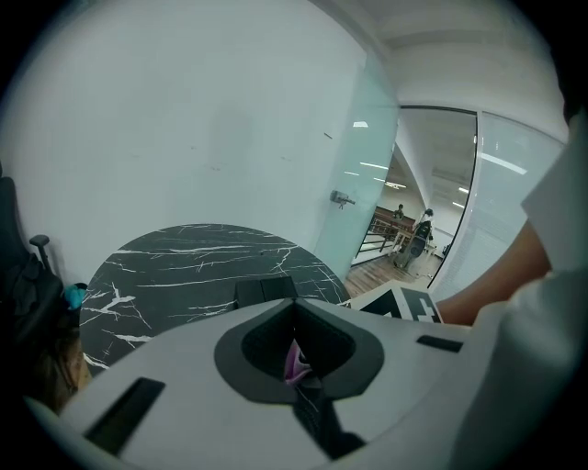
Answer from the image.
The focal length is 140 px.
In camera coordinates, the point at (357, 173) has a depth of 42.7 inches.
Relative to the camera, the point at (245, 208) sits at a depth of 30.1 inches.
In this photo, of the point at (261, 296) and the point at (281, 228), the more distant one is the point at (281, 228).
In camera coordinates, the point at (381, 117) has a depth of 37.7 inches.
